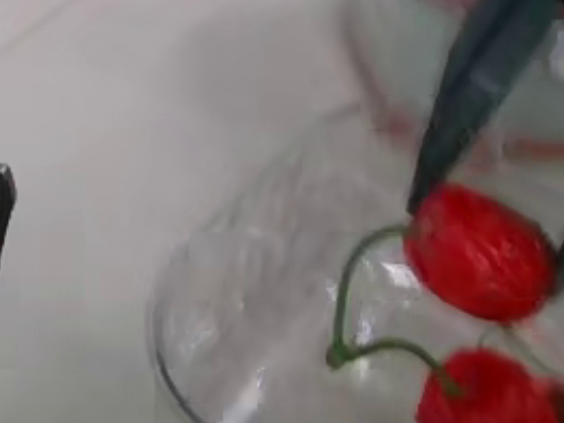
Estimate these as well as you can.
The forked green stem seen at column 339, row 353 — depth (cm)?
30.9 cm from the camera.
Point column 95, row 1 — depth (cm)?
46.7 cm from the camera.
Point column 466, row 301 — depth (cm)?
18.4 cm from the camera.
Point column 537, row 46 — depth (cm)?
18.0 cm from the camera.
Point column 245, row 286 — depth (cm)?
30.6 cm from the camera.
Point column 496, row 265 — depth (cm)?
17.7 cm from the camera.
